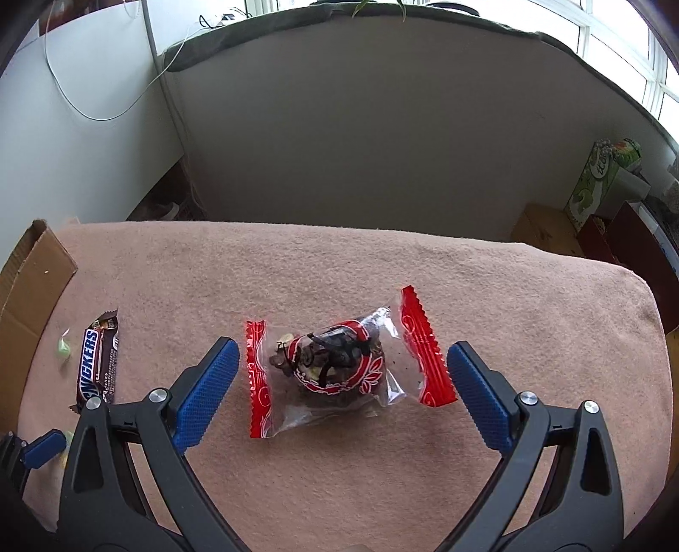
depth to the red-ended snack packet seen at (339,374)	9.2 cm.
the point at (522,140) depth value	43.8 cm.
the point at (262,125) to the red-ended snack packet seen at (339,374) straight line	59.5 cm.
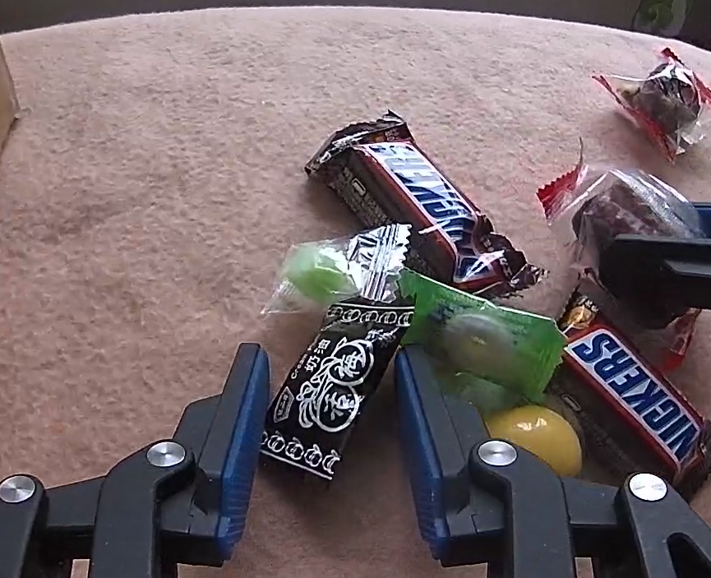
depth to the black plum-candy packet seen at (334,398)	11.3 cm.
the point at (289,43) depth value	20.3 cm.
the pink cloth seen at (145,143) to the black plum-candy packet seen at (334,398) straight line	11.3 cm.
